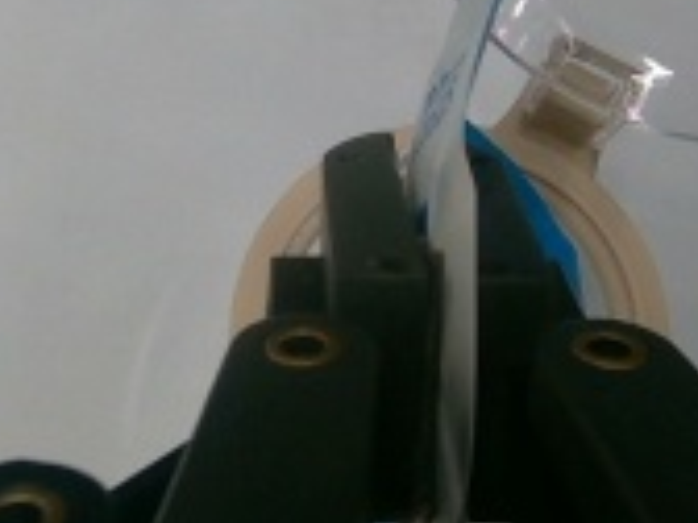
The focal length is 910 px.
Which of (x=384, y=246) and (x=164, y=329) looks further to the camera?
(x=164, y=329)

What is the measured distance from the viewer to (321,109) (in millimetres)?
268

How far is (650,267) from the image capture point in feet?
0.548

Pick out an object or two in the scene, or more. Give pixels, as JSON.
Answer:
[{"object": "white-and-blue strip", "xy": [459, 180]}, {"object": "tan ring", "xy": [608, 251]}]

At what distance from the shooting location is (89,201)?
10.30 inches

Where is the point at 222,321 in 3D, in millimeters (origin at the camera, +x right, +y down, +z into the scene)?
(-36, 17, 257)

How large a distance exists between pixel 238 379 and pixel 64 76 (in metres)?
0.217

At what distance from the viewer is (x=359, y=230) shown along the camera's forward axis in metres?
0.098

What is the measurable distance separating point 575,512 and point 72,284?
0.695 ft

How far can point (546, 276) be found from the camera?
9.2cm

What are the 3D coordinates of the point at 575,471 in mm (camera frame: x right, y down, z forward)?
(17, 16, 69)

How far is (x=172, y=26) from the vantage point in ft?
0.890

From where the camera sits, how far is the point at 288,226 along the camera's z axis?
0.168 metres

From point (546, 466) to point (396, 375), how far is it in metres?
0.019

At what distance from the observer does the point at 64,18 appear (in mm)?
271

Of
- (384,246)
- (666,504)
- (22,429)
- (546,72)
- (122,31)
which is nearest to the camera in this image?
(666,504)

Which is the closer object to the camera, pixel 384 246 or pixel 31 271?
pixel 384 246

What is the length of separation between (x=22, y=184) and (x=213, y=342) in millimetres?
73
